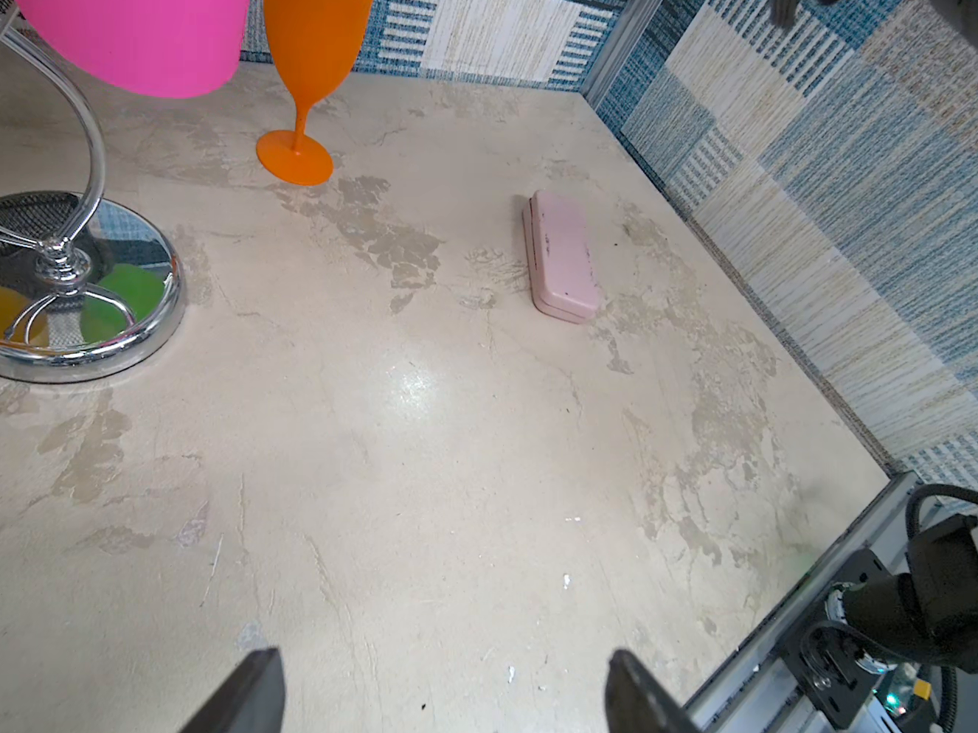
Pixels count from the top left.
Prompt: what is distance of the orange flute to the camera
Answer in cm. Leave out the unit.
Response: 35.2

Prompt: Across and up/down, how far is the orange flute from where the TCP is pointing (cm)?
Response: 8.9 to the left and 16.4 up

